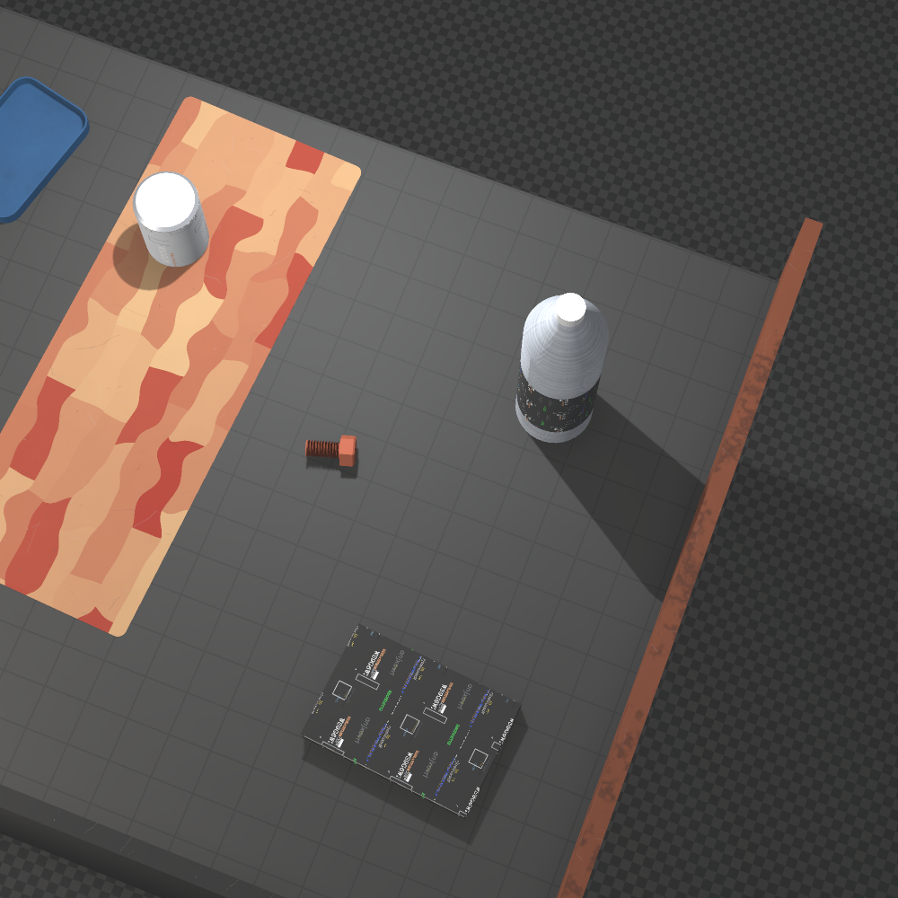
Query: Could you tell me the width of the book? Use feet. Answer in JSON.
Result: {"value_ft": 0.4}
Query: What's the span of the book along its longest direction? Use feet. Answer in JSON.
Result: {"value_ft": 0.6}
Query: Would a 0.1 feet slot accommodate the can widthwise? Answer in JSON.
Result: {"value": false}
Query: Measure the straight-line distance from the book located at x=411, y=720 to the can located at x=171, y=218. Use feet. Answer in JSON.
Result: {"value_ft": 2.0}
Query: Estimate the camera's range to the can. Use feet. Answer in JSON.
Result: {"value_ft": 7.3}
